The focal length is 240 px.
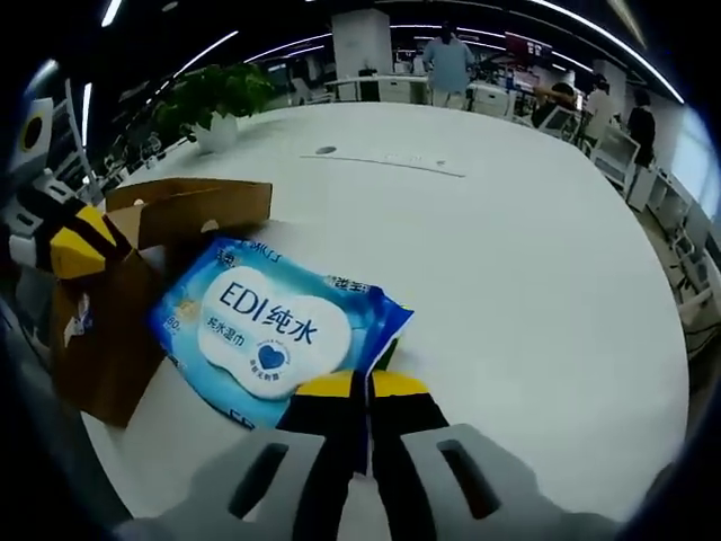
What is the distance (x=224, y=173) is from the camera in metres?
0.411

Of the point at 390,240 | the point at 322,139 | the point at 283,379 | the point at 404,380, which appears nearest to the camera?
the point at 404,380

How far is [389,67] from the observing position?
12.617 feet

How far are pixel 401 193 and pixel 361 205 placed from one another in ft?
0.182

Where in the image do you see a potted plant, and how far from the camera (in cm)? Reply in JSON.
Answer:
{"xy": [214, 102], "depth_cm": 43.0}

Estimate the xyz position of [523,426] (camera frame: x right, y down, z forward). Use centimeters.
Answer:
(10.6, 10.5, 10.1)

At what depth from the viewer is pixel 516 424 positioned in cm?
10.4

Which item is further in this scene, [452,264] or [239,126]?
[239,126]

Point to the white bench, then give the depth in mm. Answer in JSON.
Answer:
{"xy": [530, 258], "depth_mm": 195}

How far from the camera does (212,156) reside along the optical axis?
0.543 m

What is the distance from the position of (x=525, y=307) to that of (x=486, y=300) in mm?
38

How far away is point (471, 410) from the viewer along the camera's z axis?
11.8 cm

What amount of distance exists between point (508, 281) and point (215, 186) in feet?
1.195

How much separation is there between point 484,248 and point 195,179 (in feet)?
1.335

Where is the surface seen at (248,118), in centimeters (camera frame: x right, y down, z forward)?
(-56.4, -73.4, 91.7)

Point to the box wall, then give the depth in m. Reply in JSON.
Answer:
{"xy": [197, 213], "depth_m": 0.157}

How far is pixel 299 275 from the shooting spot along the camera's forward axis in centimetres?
15.6

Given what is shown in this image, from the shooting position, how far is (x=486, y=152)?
0.378 metres

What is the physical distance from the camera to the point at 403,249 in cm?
21.5

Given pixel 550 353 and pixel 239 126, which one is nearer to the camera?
pixel 550 353
